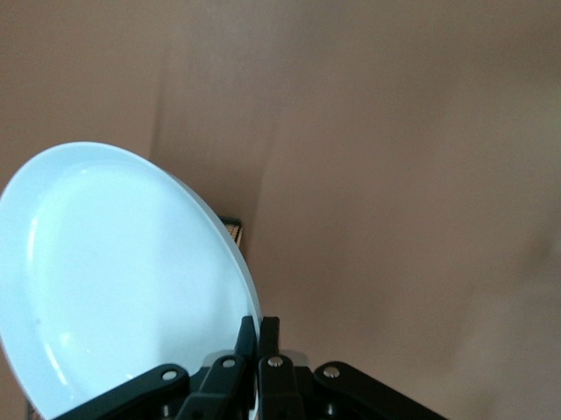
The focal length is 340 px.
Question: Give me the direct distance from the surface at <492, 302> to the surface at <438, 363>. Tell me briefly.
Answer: distance from the surface at <492, 302> to the surface at <438, 363> is roughly 5.8 inches

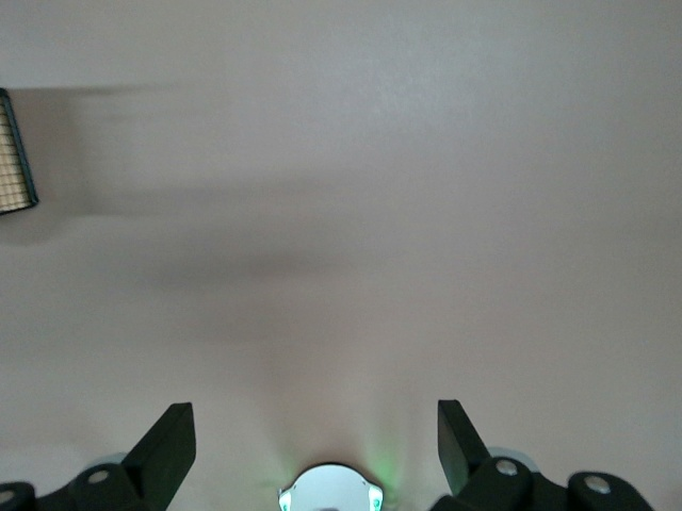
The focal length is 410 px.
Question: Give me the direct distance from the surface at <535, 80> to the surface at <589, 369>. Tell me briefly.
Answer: distance from the surface at <535, 80> to the surface at <589, 369> is roughly 18.7 inches

